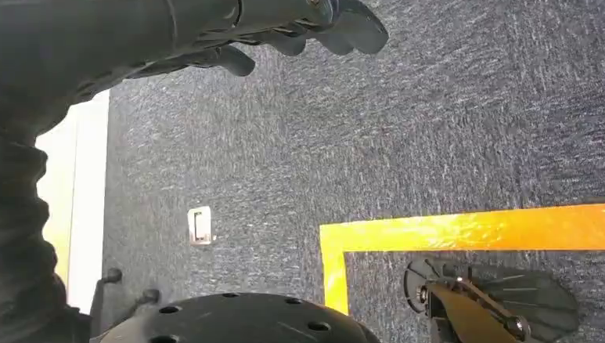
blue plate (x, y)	not in view
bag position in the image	no bag in view
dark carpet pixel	x=450, y=117
